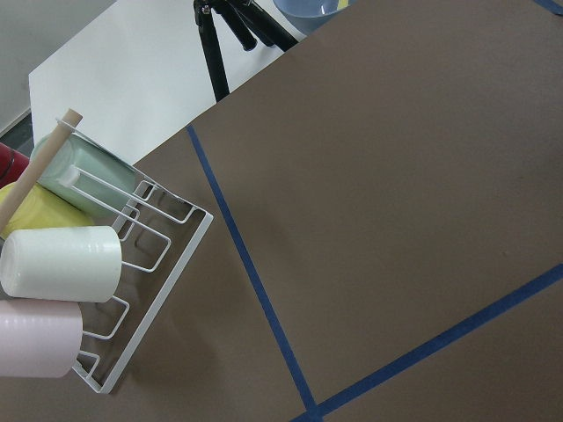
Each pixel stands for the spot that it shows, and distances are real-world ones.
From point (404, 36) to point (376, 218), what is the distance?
0.737ft

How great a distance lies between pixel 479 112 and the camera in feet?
1.283

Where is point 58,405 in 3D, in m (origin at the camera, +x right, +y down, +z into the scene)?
(-0.253, 0.218, 0.460)

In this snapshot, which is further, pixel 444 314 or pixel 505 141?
pixel 505 141

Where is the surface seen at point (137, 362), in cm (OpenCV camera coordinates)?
(-15.5, 16.1, 43.9)

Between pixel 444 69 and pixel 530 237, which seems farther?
pixel 444 69

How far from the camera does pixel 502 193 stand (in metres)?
0.353

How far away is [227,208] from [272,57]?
1.043ft

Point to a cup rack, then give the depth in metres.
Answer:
(157,304), 0.451 metres

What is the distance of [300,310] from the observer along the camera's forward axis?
0.387m

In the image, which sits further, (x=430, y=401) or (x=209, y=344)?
(x=209, y=344)

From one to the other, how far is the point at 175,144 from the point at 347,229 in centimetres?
28.1

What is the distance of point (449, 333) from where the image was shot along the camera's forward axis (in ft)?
1.072

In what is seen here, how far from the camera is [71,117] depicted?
0.367m

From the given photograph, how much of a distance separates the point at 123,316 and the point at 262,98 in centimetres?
31.1

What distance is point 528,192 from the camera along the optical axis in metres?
0.345

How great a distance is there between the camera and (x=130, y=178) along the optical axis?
44.3cm

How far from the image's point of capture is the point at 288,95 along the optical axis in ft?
1.653
